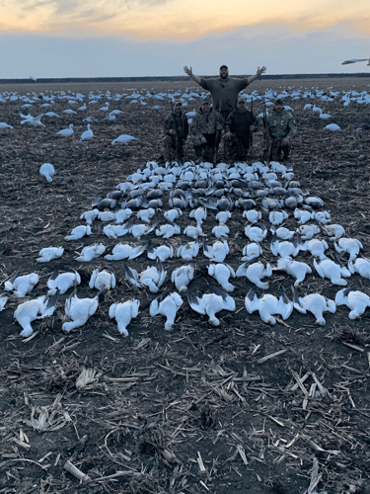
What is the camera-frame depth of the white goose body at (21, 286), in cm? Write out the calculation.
Edge pixels: (4, 289), (39, 277)
Actual span across the line of sight ≈ 40.3 cm
Span in pixels = √((39 - 4)² + (289 - 277)²) = 37 px
Focal length ≈ 410 px
Distance from the camera = focal length × actual span / span in pixels = 410 × 40.3 / 37 = 446.6 cm
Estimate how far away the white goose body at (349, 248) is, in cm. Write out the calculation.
Edge pixels: (334, 247), (362, 247)
Actual span across the line of sight ≈ 36.1 cm
Span in pixels = 362 - 334 = 28 px
Distance from the camera = focal length × actual span / span in pixels = 410 × 36.1 / 28 = 528.6 cm
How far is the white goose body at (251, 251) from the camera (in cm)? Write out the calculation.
Edge pixels: (242, 251), (262, 251)
Actual span across the line of sight ≈ 26.4 cm
Span in pixels = 262 - 242 = 20 px
Distance from the camera = focal length × actual span / span in pixels = 410 × 26.4 / 20 = 541.2 cm
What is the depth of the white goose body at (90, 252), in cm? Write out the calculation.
Edge pixels: (75, 260), (103, 245)
Actual span across the line of sight ≈ 41.0 cm
Span in pixels = √((103 - 75)² + (260 - 245)²) = 32 px
Distance from the camera = focal length × actual span / span in pixels = 410 × 41.0 / 32 = 525.3 cm
